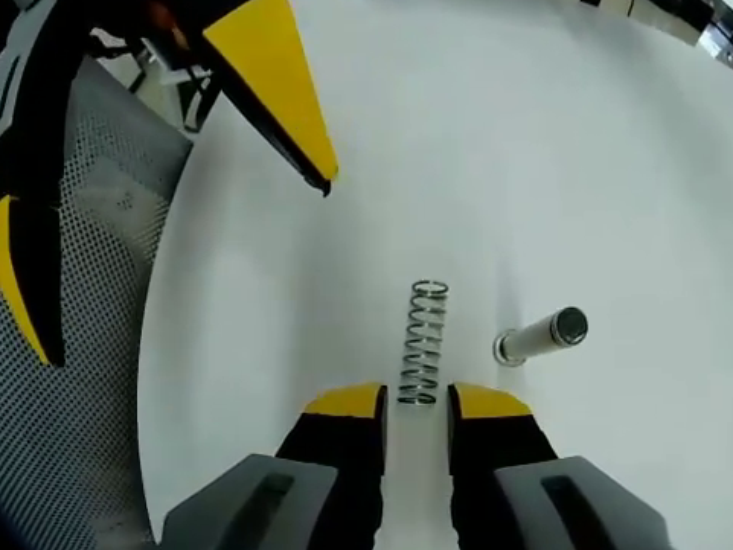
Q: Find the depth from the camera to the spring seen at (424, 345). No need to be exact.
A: Roughly 132 mm from the viewpoint.
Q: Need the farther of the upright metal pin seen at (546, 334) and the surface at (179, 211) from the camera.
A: It's the surface at (179, 211).
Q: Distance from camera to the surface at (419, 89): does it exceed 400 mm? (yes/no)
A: no
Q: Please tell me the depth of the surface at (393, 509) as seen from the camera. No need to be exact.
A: Somewhere near 110 mm.
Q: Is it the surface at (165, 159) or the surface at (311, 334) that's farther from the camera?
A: Probably the surface at (165, 159).
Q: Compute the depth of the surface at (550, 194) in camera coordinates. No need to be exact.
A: I'd say 149 mm.
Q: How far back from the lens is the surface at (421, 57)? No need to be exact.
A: Its depth is about 199 mm.
